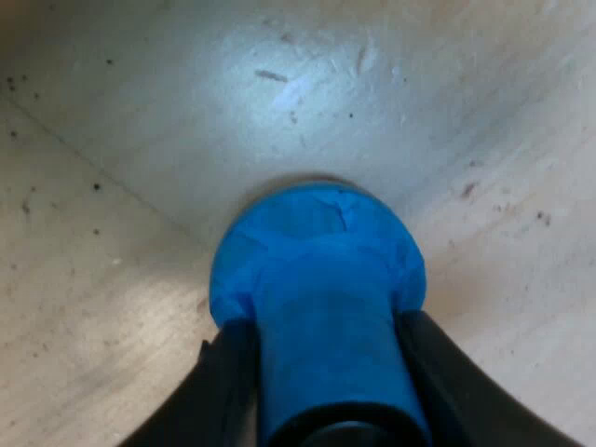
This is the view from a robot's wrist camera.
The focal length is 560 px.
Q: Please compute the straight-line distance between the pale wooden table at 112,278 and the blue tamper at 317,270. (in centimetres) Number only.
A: 5.4
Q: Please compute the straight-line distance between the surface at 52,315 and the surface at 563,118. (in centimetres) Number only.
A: 13.4
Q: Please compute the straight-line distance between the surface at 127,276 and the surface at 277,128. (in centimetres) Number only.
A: 5.0
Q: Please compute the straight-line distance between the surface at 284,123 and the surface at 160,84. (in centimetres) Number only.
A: 2.8
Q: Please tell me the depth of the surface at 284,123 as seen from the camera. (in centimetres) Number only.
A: 13.0
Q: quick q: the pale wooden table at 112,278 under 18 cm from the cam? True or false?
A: true
